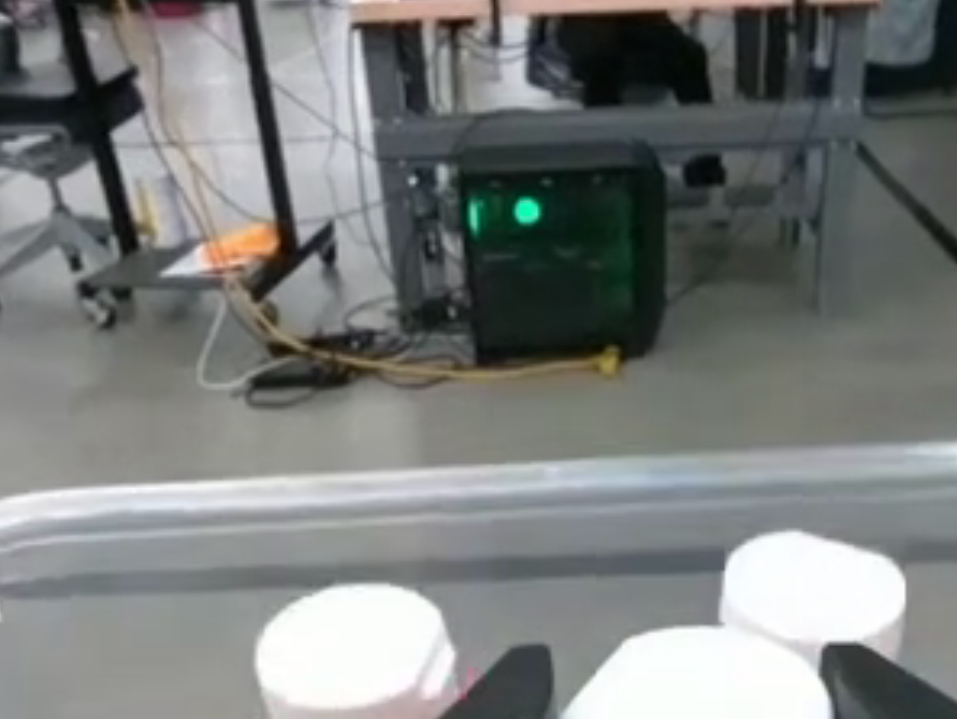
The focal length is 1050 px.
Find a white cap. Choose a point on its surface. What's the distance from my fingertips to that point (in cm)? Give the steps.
Where the fingertips would meet: pixel (699, 700), depth: about 11.0 cm
White cap: pixel (813, 591), depth: about 15.3 cm
Forward = object depth - fingertip depth = 15.3 - 11.0 = 4.3 cm
Right of the fingertips: about 2.1 cm
Down from the fingertips: about -0.8 cm
Distance = sqrt(forward^2 + right^2 + down^2) = sqrt(4.3^2 + 2.1^2 + (-0.8)^2) = 4.9 cm
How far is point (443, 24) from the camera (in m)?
2.59
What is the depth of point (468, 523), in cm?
21.6
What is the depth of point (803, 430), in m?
2.48
